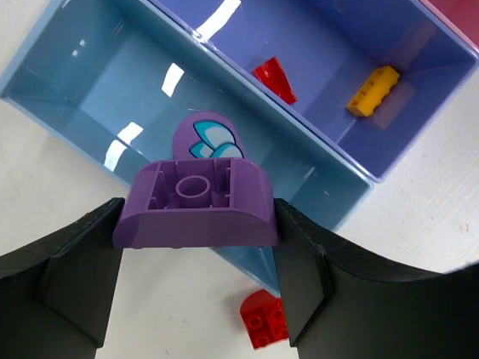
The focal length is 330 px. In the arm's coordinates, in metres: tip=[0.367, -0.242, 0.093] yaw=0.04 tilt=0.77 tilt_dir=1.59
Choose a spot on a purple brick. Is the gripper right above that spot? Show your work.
Purple brick: at (198, 202)
Going straight down, the gripper lands at: (196, 205)
Error right in the picture ≈ 0.001 m
Error up in the picture ≈ 0.007 m
Picture right, in the arm's axes = (cos(yaw), sin(yaw)) = (cos(0.04), sin(0.04)) = (0.999, 0.040)
Picture up, in the arm's axes = (-sin(yaw), cos(yaw)) = (-0.040, 0.999)
Move = error right × picture right + error up × picture up = 0.001 × (0.999, 0.040) + 0.007 × (-0.040, 0.999) = (0.001, 0.007) m
Target = tip + move = (0.367, -0.242) + (0.001, 0.007) = (0.368, -0.235) m
Length of the move = √(0.001² + 0.007²) = 0.007 m
Lined up (within 0.02 m)? 0.007 < 0.02, so yes
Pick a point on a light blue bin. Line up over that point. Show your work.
Light blue bin: at (107, 72)
Going straight down, the gripper lands at: (196, 205)
Error right in the picture ≈ -0.057 m
Error up in the picture ≈ 0.070 m
Picture right, in the arm's axes = (cos(yaw), sin(yaw)) = (cos(0.04), sin(0.04)) = (0.999, 0.040)
Picture up, in the arm's axes = (-sin(yaw), cos(yaw)) = (-0.040, 0.999)
Move = error right × picture right + error up × picture up = -0.057 × (0.999, 0.040) + 0.070 × (-0.040, 0.999) = (-0.060, 0.068) m
Target = tip + move = (0.367, -0.242) + (-0.060, 0.068) = (0.307, -0.174) m
Length of the move = √((-0.060)² + 0.068²) = 0.091 m
Lined up already (within 0.02 m)? 0.091 ≥ 0.02, so no
